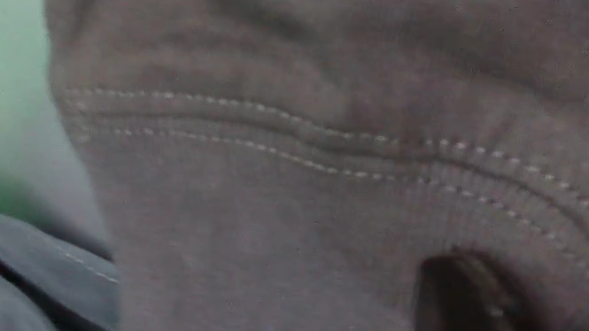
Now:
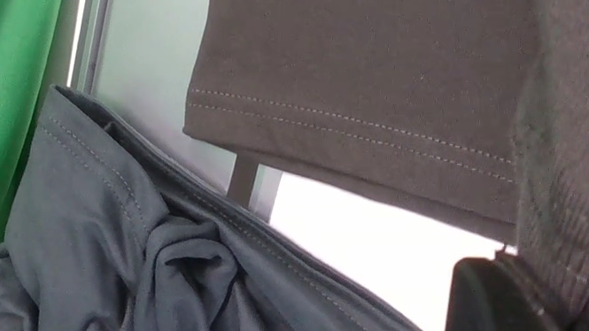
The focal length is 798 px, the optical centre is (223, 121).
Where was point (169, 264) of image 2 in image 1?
out of view
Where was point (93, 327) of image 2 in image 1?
out of view
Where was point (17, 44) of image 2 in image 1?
out of view
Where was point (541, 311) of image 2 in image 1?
on the gripper
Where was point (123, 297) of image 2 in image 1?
out of view
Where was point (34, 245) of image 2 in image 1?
out of view
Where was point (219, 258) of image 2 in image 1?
out of view
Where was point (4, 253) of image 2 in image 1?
out of view
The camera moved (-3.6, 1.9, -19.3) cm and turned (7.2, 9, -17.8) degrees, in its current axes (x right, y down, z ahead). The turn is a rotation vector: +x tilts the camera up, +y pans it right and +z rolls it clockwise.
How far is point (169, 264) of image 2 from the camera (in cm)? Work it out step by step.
Same point in image 1: out of view, so can't triangulate
Estimated depth ≈ 31.2 cm
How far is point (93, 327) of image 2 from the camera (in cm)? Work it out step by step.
Same point in image 1: out of view, so can't triangulate
Estimated depth ≈ 32.3 cm
